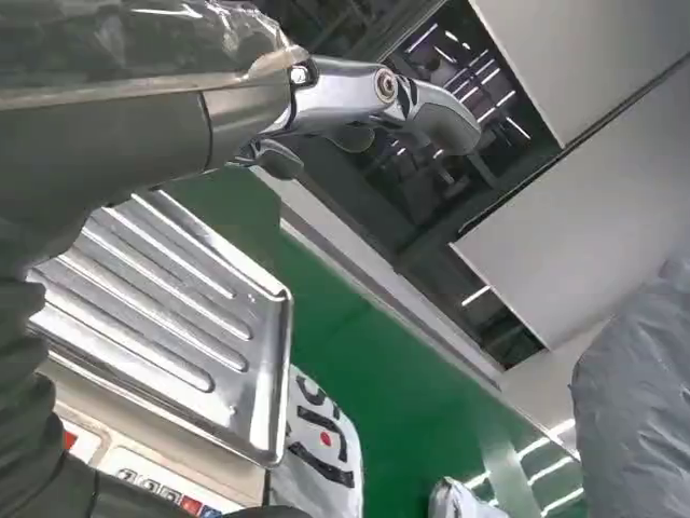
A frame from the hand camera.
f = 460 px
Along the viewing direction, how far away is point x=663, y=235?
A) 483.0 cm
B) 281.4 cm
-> B)
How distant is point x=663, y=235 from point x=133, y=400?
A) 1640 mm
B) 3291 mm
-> B)
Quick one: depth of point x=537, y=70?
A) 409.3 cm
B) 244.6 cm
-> B)
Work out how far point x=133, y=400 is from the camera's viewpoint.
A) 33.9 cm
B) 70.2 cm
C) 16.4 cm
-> A)
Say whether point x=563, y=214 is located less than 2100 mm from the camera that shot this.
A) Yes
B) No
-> B)
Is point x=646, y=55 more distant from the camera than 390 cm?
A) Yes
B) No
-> B)
